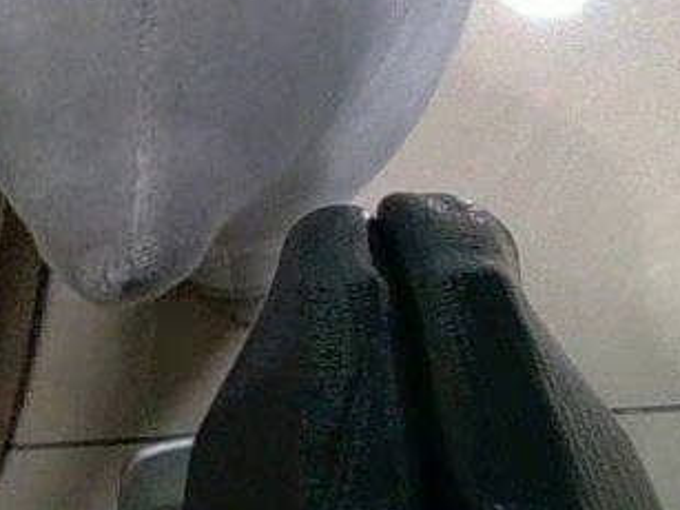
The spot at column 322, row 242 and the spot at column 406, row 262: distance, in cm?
That's roughly 1.3 centimeters.
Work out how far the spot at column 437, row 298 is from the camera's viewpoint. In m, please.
Somewhere near 0.073 meters.
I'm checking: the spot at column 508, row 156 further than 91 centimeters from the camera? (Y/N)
N
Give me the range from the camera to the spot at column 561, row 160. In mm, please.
It's 520 millimeters away.
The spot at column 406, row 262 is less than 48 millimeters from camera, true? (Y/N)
N
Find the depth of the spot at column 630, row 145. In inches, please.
20.6 inches or so.
